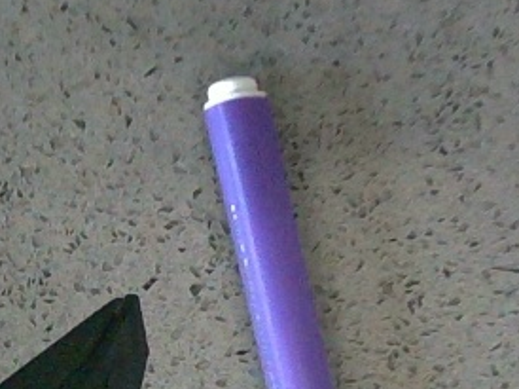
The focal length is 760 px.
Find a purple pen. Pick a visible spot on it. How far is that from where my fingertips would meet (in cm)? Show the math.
Where the fingertips would meet: pixel (441, 329), depth ≈ 10.2 cm
Purple pen: pixel (237, 112), depth ≈ 17.6 cm
Forward = object depth - fingertip depth = 17.6 - 10.2 = 7.4 cm
Right of the fingertips ≈ -4.1 cm
Down from the fingertips ≈ -3.5 cm
Distance = sqrt(forward^2 + right^2 + down^2) = sqrt(7.4^2 + (-4.1)^2 + (-3.5)^2) = 9.2 cm
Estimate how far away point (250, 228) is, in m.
0.176
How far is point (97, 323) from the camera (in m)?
0.090
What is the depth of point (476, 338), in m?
0.191
